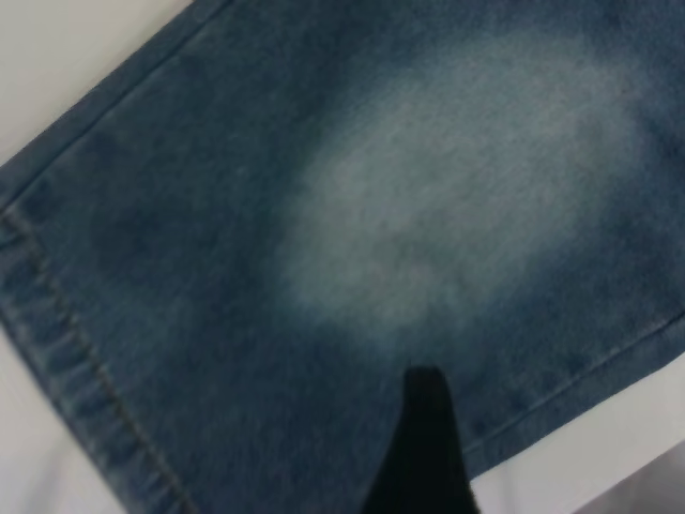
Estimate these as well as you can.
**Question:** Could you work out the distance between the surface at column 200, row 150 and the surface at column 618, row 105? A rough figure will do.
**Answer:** 16 cm

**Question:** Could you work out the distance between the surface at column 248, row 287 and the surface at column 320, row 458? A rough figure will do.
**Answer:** 7 cm

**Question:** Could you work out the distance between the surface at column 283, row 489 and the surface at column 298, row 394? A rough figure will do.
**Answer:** 3 cm

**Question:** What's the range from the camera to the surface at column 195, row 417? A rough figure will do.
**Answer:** 23 cm

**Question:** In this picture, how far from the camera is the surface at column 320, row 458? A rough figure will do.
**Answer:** 24 cm

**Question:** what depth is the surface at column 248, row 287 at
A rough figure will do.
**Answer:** 23 cm

